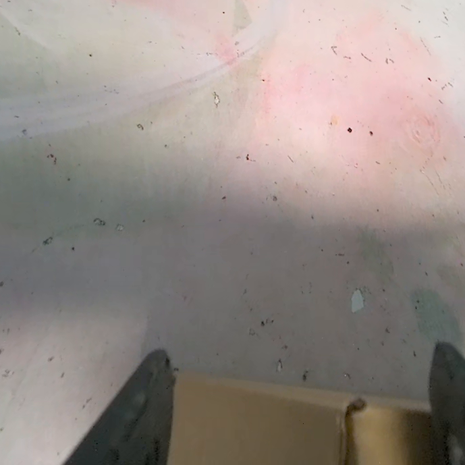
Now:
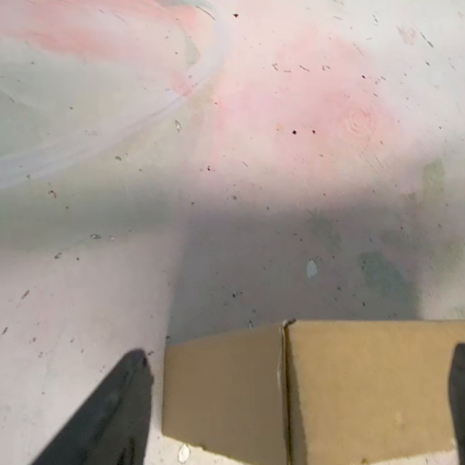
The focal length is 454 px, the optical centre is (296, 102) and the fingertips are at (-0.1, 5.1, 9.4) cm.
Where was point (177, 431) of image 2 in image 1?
out of view
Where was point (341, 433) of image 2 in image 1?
out of view
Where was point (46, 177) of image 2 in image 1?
[47, 136]
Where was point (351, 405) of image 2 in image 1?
out of view
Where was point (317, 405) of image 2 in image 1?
out of view
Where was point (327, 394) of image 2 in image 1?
out of view
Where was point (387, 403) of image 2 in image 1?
out of view
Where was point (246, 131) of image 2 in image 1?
[295, 120]
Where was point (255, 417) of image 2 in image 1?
out of view
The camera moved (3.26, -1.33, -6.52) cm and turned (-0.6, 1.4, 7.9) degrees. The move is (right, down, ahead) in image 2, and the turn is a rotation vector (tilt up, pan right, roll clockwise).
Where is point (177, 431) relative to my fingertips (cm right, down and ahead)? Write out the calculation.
Same point in image 1: out of view, so can't triangulate
Depth by eye: about 22.7 cm
Right of the camera: about -5.9 cm
Down from the camera: about 15.3 cm
Offset = (right, down, depth) - fingertips = (-5.9, 15.3, 22.7) - (-0.1, 5.1, 9.4) = (-5.8, 10.2, 13.3) cm
Between the fingers? no
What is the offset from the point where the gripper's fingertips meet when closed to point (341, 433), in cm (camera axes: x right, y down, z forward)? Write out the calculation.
Same point in image 1: out of view, so can't triangulate
Depth by eye: about 14.4 cm
Right of the camera: about 1.5 cm
Down from the camera: about 9.7 cm
Offset = (right, down, depth) - fingertips = (1.5, 9.7, 14.4) - (-0.1, 5.1, 9.4) = (1.6, 4.6, 5.0) cm
Between the fingers? no
